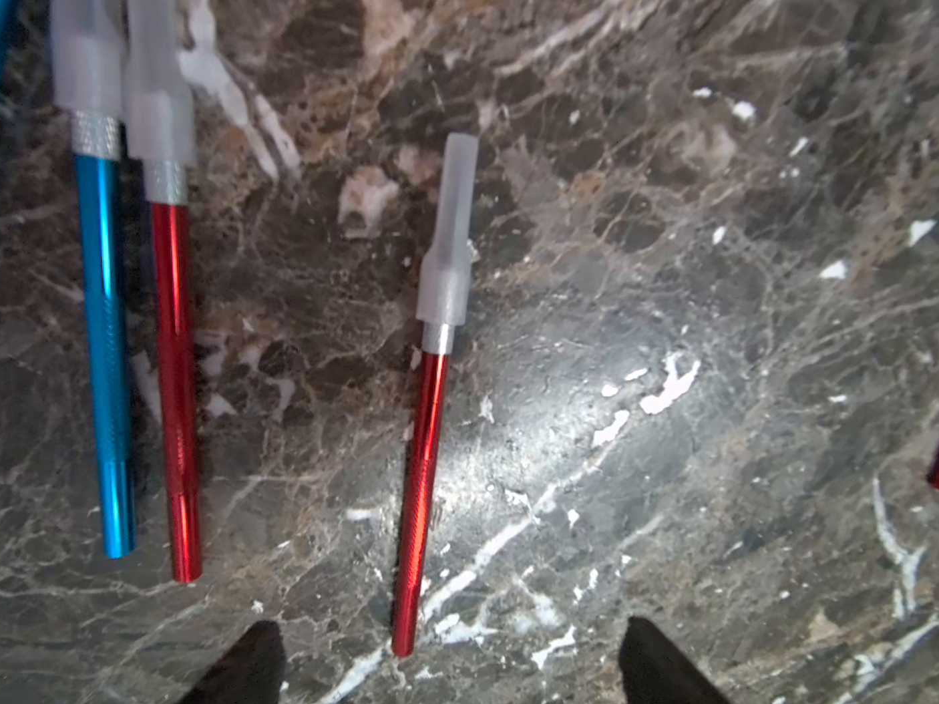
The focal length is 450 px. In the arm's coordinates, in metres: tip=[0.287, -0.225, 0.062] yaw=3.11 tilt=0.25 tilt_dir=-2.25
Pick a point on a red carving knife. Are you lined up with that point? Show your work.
Red carving knife: at (421, 486)
Going straight down, the gripper lands at: (428, 533)
Gap right in the image ~ -0.001 m
Gap up in the image ~ 0.014 m
Image right, in the arm's axes = (cos(yaw), sin(yaw)) = (cos(3.11), sin(3.11)) = (-1.000, 0.032)
Image up, in the arm's axes = (-sin(yaw), cos(yaw)) = (-0.032, -1.000)
Move = gap right * image right + gap up * image up = -0.001 * (-1.000, 0.032) + 0.014 * (-0.032, -1.000) = (0.001, -0.014) m
Target = tip + move = (0.287, -0.225) + (0.001, -0.014) = (0.288, -0.239) m
Distance to move = sqrt(0.001**2 + (-0.014)**2) = 0.014 m
Lined up (within 0.02 m)? 0.014 < 0.02, so yes
